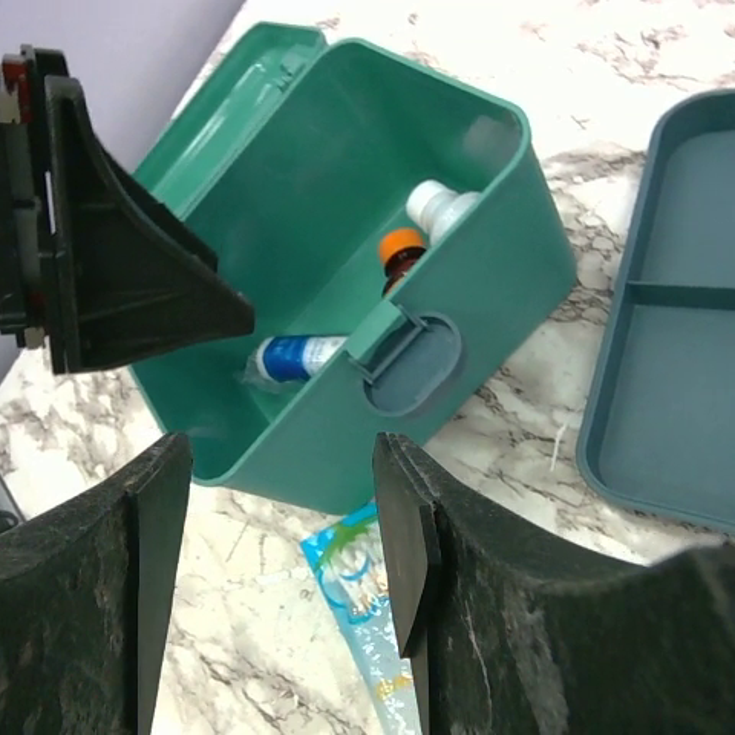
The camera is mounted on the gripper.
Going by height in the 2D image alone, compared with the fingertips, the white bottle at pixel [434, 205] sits higher.
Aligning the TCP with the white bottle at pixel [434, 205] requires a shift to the right.
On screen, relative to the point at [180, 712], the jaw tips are higher.
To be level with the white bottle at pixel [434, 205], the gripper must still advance 22.2 centimeters.
